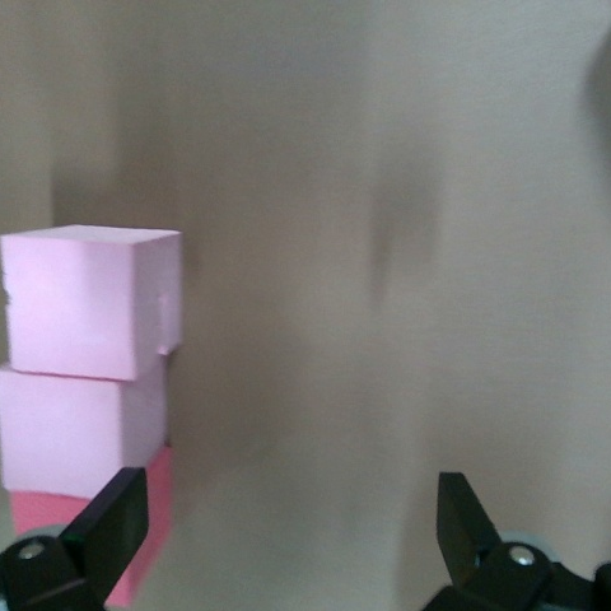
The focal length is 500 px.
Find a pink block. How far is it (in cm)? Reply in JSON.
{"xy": [93, 292], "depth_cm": 21.1}
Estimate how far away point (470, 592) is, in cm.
8.7
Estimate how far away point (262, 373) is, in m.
0.273
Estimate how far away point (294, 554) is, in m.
0.295
